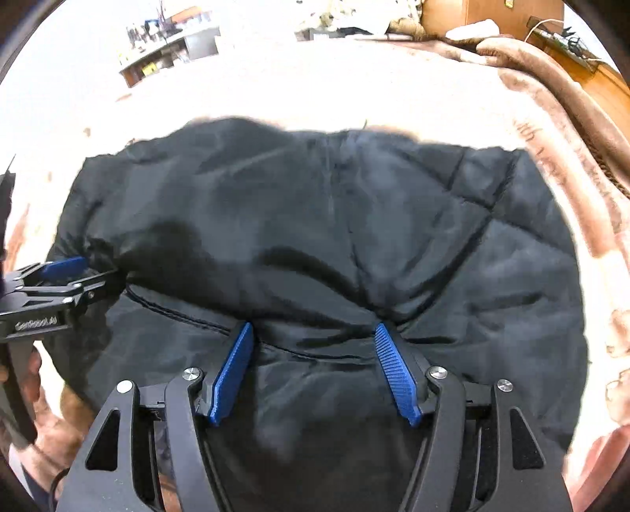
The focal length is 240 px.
**So how far away from us is the surface at column 422, row 342 in this picture, in cm?**
11.6 cm.

**So how far away from us is the surface at column 292, row 242 in this picture, in cm?**
12.0 cm.

**So how far away from us is the surface at column 288, row 307 in this picture, in cm?**
11.9 cm.

**So how far away from us is the surface at column 221, row 182 in this picture, in cm?**
12.6 cm.

**So how far away from us is the surface at column 330, row 309 in this picture, in cm?**
11.9 cm.

**So how far away from us is the surface at column 140, row 97 in this picture, in cm?**
49.2 cm.

